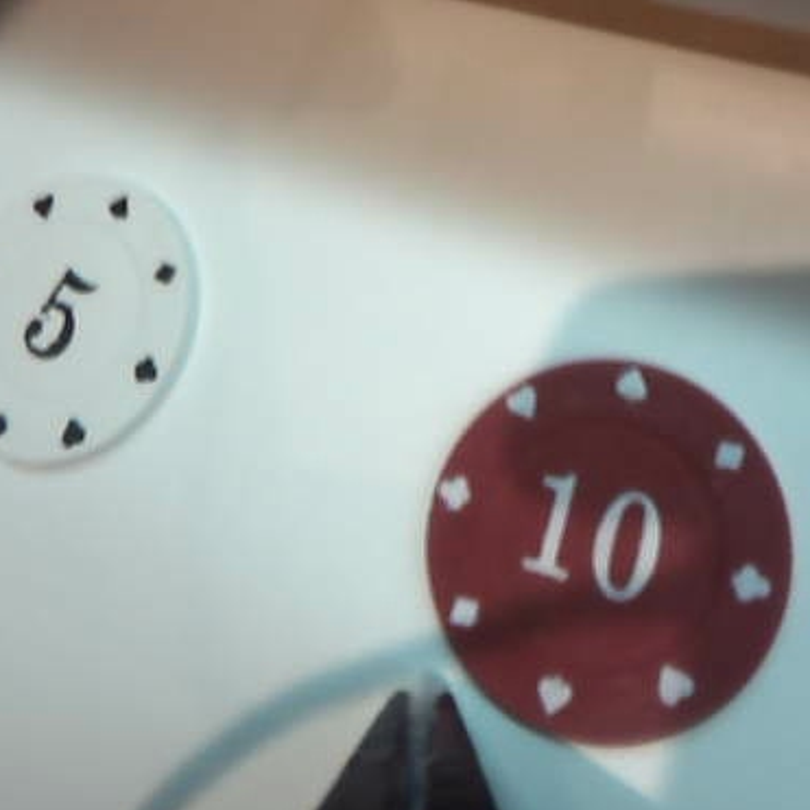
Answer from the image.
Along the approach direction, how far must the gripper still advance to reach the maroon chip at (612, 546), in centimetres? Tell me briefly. About 1.3 centimeters, forward only.
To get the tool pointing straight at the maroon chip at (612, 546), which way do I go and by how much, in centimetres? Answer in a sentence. Move 1.9 centimeters to the right and 0.7 centimeters up to align with the maroon chip at (612, 546).
